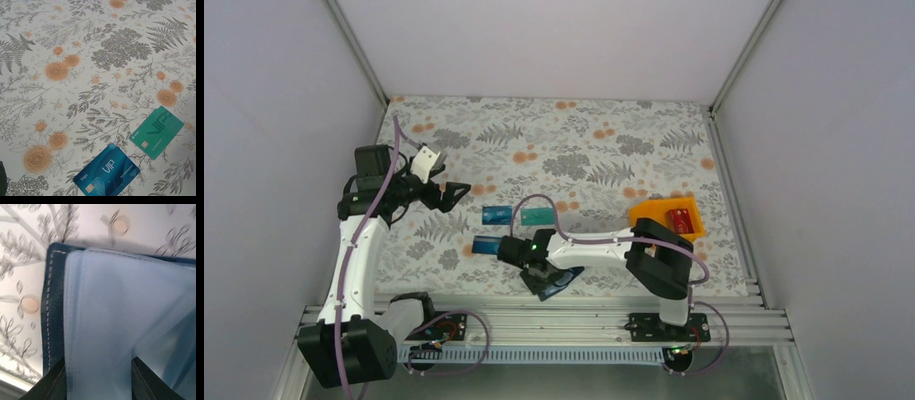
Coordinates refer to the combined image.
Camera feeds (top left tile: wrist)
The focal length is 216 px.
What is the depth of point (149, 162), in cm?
34.3
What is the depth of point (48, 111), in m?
0.369
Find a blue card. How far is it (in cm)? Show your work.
Pixel: (106, 176)
Edge pixels: (86, 195), (127, 156)
Apparent size = sqrt((127 - 86)^2 + (195 - 156)^2) = 57 px
Actual size ≈ 8.5 cm
Distance = focal length * actual size / apparent size = 216 * 8.5 / 57 = 32.2 cm
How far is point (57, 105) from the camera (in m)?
0.379
